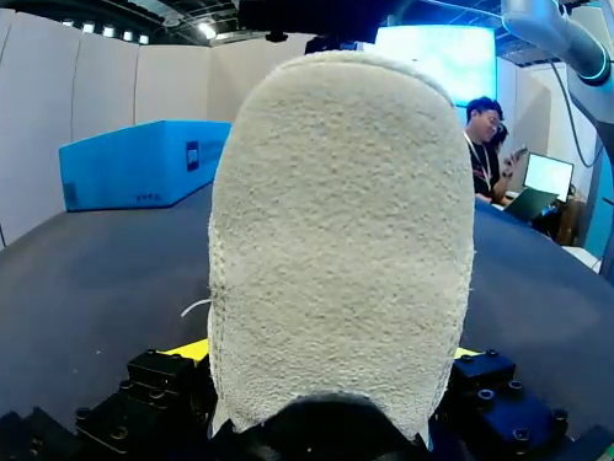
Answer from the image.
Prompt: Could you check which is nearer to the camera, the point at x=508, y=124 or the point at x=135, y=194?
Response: Should be the point at x=135, y=194.

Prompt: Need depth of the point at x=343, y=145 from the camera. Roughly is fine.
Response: Depth: 5 cm.

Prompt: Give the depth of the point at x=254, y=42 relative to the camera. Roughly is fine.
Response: Somewhere near 205 cm.

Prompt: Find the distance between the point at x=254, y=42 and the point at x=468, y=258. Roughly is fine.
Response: Somewhere around 280 cm.

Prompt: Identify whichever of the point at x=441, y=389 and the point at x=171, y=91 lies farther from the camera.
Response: The point at x=171, y=91 is deeper.

